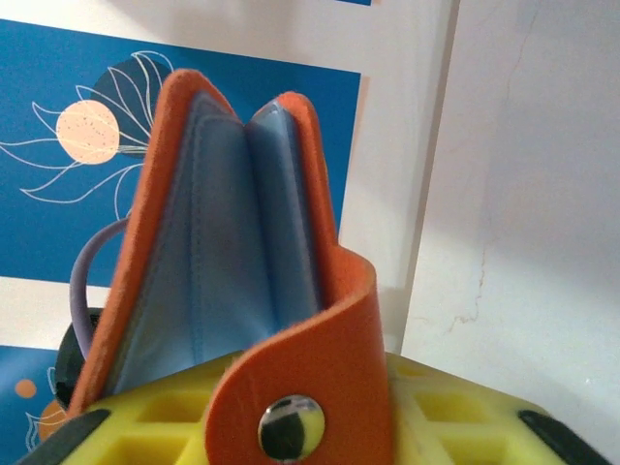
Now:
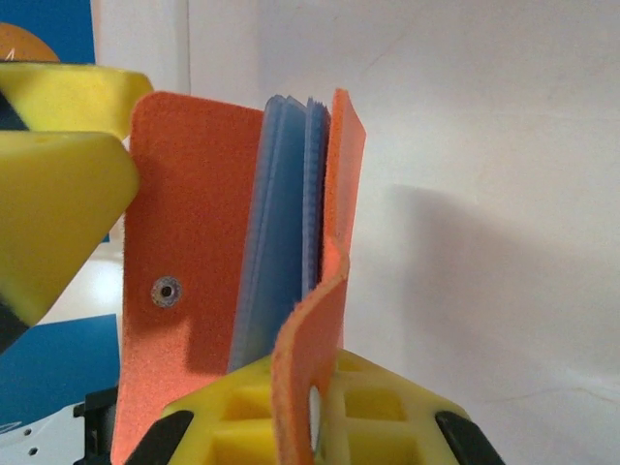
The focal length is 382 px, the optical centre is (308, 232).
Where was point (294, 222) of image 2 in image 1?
moved
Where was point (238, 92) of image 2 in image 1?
[517, 225]
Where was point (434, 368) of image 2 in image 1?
out of view
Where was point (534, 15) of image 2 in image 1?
out of view
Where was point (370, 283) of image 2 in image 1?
out of view
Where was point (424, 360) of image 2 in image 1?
out of view
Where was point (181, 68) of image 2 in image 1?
[420, 163]
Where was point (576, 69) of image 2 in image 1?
out of view
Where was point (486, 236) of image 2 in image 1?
out of view
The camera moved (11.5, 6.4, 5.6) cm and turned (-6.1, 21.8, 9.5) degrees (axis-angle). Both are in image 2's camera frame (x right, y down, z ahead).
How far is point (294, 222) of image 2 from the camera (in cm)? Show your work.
Same point in image 1: it moved, so can't triangulate
Depth by eye ≈ 8.9 cm
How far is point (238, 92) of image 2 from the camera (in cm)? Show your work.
Same point in image 1: (517, 225)
Lens distortion: small
Corrected for the turn = (517, 225) rotated by (6.1, -21.8, -9.5) degrees = (349, 167)
Parallax in x = 349 − 238 = 111 px
Pixels from centre = 349 − 308 = 41 px
Depth = (focal length × move right − pixels from centre × move ahead) ÷ parallax = (382 × 11.5 − 41 × 5.6) ÷ 111 = (4393 − 229.6) ÷ 111 = 4163.4 ÷ 111 = 37.5 cm
